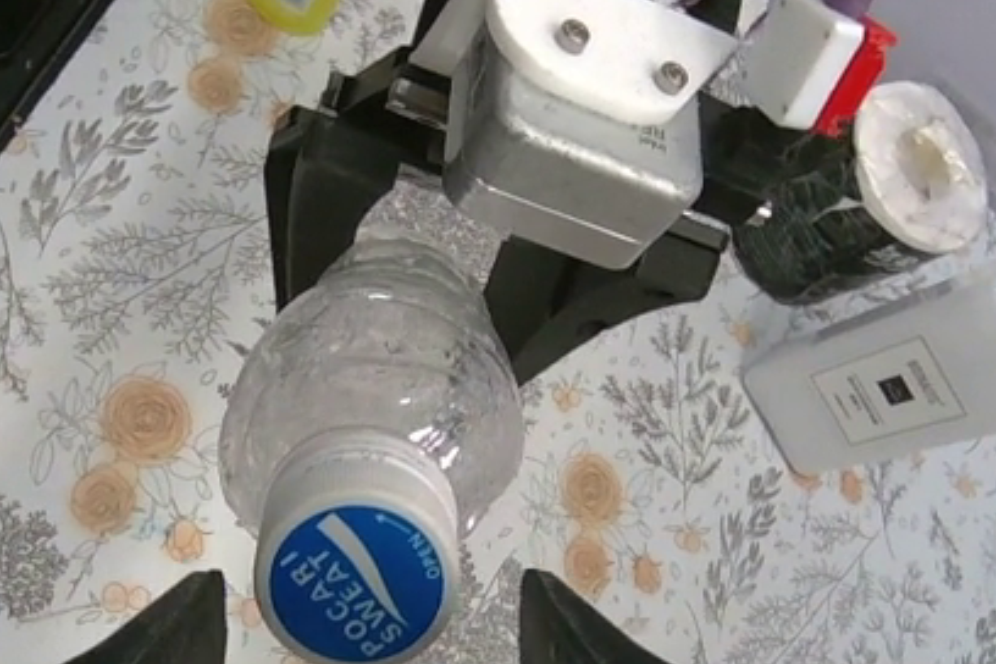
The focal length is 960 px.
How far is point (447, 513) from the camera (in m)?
0.144
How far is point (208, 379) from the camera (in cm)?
44.6
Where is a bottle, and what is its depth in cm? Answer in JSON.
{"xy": [989, 352], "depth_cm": 44.5}
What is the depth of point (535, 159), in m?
0.163
